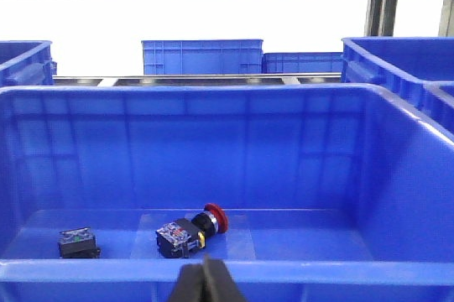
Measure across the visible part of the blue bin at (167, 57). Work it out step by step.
Real size ≈ 42.8 cm
Opposite edges: (144, 57), (262, 56)
Size in pixels = sqrt((262 - 144)^2 + (57 - 56)^2) = 118 px
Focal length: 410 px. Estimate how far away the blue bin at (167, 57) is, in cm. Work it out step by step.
Distance from the camera = focal length * real size / size in pixels = 410 * 42.8 / 118 = 148.7 cm
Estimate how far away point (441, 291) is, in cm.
19.0
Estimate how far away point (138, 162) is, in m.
0.502
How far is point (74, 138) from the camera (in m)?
0.490
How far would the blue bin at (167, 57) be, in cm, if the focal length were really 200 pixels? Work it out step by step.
Distance from the camera = focal length * real size / size in pixels = 200 * 42.8 / 118 = 72.5 cm
